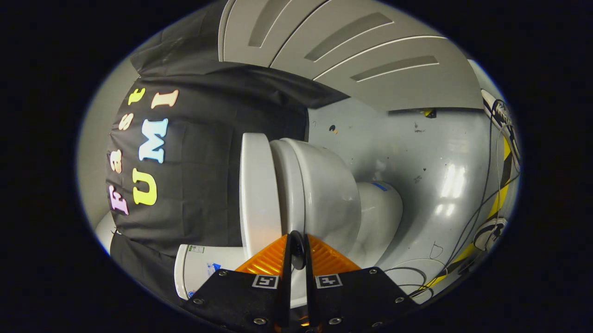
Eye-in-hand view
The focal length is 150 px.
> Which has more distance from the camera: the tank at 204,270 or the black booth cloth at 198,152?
black booth cloth
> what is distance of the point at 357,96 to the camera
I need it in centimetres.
36.1
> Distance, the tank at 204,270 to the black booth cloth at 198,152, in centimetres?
85.0
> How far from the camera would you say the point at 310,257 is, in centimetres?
9.1
